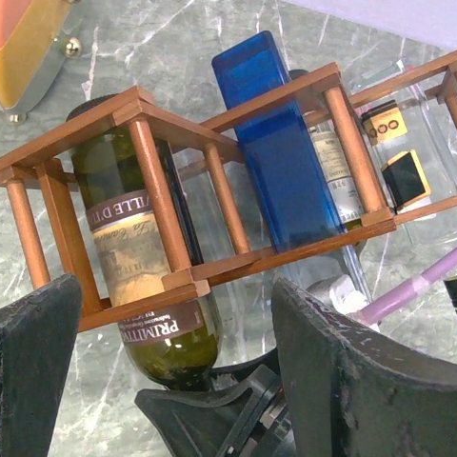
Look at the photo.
Determine whether the gripper lies to the right or left of the green wine bottle located at [166, 343] in image coordinates.
Answer:
Right.
Would a person carrying the blue bottle located at [275, 152] over to the green wine bottle located at [166, 343] have to move it toward the right or the left side of the photo?
Answer:
Left.
